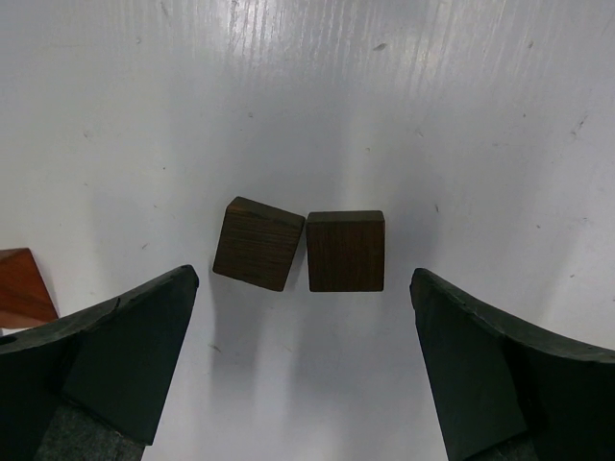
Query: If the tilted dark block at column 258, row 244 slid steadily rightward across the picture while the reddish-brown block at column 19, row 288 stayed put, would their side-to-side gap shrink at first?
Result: no
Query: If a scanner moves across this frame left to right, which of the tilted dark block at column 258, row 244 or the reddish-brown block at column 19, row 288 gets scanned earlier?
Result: the reddish-brown block
